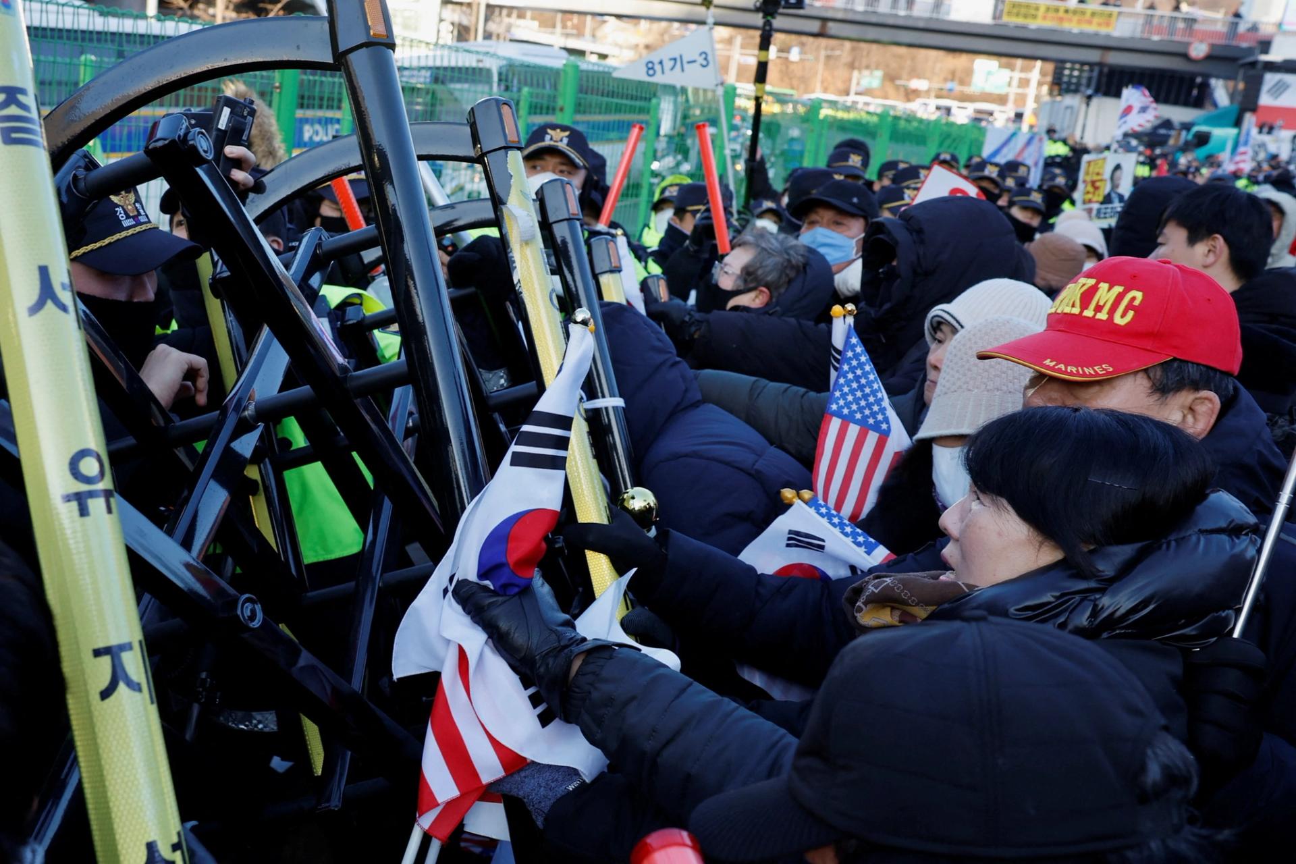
Along whichever side is longest, how long is the red baseball cap located at 1130,324 in metres? Number only.
0.29
Please report the distance between the lens and the red baseball cap located at 1130,324. Use metres. Number only.
1.80
